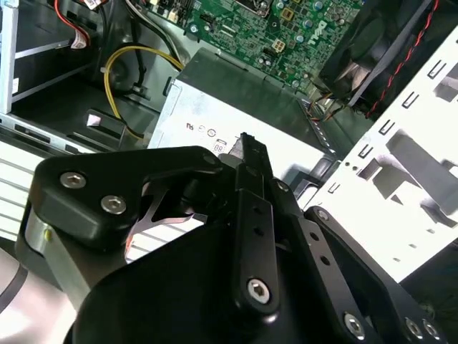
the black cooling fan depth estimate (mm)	199
